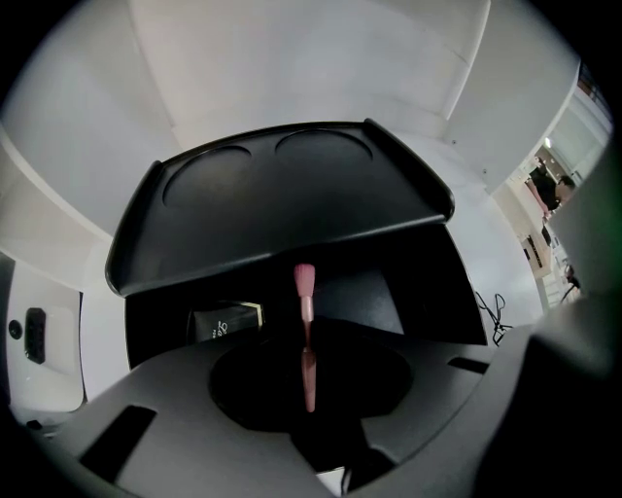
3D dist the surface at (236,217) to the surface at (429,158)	37.2 cm.
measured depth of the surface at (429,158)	22.6 cm.
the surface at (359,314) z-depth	11.6 cm.
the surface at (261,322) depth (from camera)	9.3 cm.
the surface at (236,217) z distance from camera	7.7 cm.
